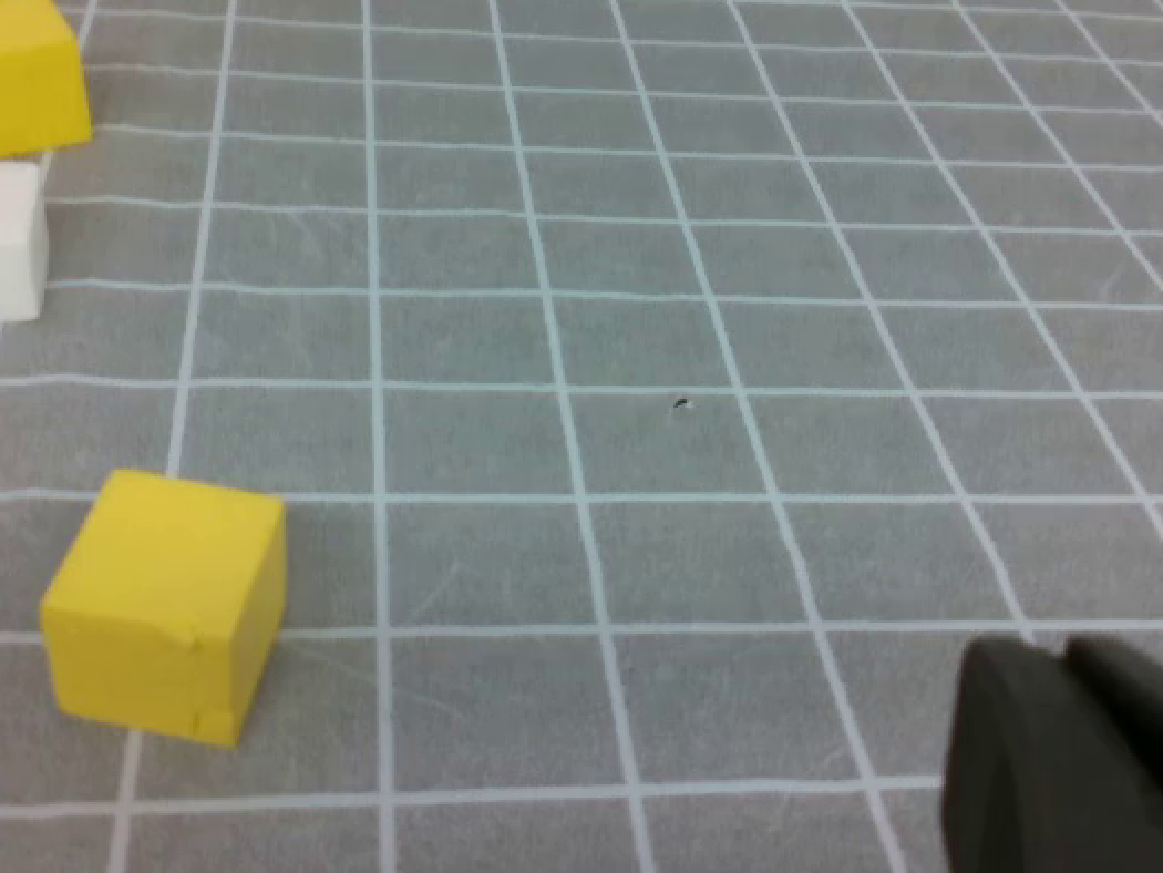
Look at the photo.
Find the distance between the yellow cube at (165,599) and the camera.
24.4 cm
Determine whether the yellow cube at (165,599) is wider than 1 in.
yes
